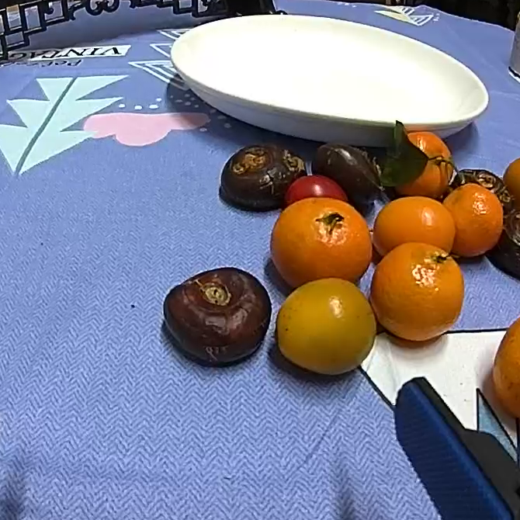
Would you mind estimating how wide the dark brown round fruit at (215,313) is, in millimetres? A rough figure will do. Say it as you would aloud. forty-one millimetres
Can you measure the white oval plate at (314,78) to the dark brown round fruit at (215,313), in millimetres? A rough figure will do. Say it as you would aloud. two hundred seventy-nine millimetres
